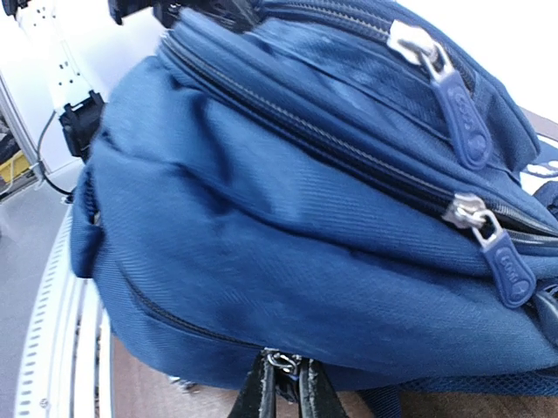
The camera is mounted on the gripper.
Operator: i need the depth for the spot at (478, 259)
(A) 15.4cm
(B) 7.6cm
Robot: B
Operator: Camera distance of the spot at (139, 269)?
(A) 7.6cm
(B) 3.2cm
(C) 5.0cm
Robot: A
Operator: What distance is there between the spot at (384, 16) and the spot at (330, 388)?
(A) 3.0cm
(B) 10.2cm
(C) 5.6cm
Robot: B
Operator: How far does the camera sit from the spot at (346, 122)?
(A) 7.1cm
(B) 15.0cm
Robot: A
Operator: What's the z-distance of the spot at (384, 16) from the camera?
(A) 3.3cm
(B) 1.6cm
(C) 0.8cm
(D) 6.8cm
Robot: D
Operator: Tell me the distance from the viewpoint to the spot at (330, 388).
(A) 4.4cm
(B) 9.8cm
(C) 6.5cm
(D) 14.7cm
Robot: C
